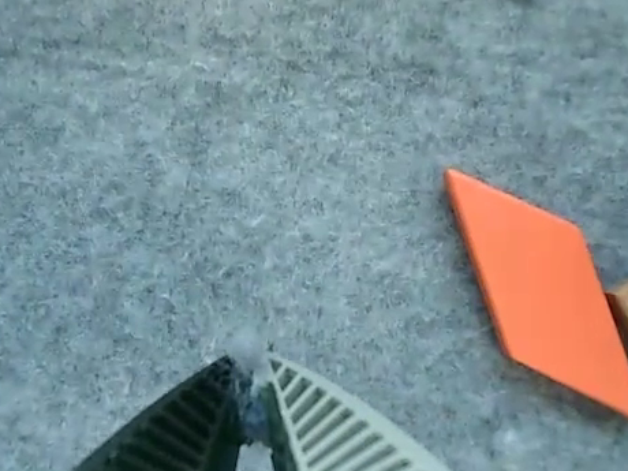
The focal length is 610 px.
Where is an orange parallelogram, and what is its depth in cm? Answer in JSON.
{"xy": [556, 328], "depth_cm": 14.8}
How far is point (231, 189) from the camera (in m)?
0.170
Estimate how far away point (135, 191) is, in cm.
17.4
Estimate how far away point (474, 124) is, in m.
0.161
